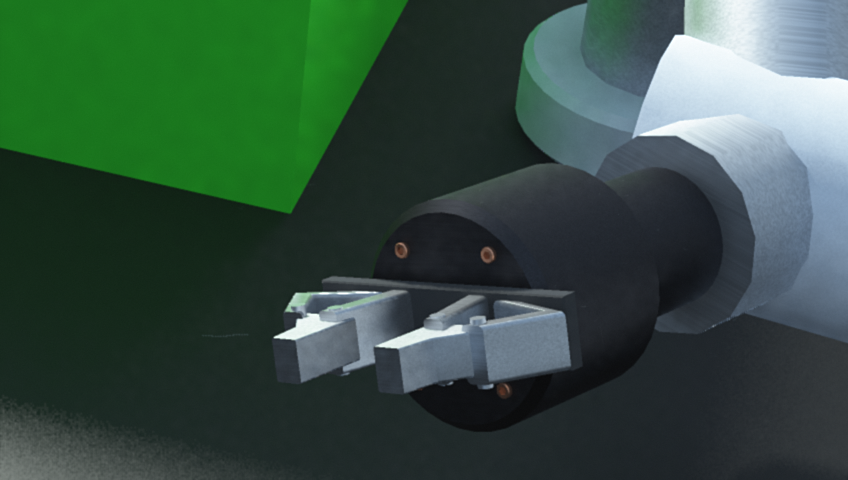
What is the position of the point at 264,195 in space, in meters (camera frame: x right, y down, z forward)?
(-0.066, -0.018, 1.069)

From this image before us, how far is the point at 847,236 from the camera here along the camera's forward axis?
0.88 metres

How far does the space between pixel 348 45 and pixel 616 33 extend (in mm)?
115

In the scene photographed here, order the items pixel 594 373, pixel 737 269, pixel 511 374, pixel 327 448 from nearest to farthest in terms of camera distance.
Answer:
pixel 511 374, pixel 594 373, pixel 737 269, pixel 327 448

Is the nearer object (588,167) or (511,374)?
(511,374)

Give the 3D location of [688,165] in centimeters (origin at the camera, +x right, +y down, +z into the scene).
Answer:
(8.8, -2.5, 86.1)

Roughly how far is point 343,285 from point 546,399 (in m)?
0.07

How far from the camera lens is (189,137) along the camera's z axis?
106.3 cm

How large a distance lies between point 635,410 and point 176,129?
0.23m

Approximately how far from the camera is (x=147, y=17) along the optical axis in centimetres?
103.8

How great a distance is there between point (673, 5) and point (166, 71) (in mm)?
214

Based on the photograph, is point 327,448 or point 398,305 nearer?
point 398,305

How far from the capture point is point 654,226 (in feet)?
2.73

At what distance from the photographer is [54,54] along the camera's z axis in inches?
41.65

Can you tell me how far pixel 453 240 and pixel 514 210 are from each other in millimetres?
21

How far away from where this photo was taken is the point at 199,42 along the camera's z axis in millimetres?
1038

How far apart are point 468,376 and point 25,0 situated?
376 mm

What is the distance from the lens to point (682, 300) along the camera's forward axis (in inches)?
33.55

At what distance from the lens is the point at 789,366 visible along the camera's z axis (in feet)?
3.34

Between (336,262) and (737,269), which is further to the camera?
(336,262)

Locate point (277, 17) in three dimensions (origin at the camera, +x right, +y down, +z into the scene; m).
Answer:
(-0.058, -0.088, 1.023)

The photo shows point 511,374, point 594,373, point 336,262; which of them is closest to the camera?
point 511,374

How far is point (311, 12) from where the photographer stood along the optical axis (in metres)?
1.02
